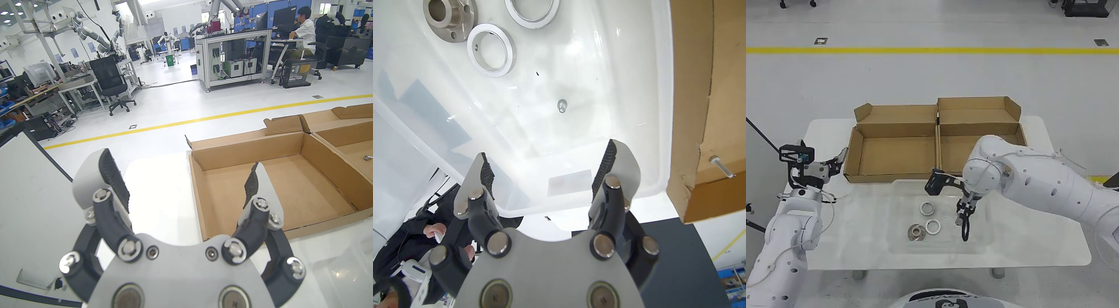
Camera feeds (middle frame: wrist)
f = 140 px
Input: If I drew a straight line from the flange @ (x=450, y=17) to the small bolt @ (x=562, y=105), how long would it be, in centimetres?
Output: Approx. 13.9 centimetres.
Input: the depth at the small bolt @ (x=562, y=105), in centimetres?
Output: Approx. 18.1 centimetres.
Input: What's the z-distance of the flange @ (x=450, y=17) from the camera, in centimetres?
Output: Approx. 11.9 centimetres.
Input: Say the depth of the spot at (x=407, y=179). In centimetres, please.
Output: Approx. 22.9 centimetres.
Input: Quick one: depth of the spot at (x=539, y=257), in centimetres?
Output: Approx. 5.4 centimetres.
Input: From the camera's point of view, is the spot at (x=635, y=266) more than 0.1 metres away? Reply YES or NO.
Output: NO.
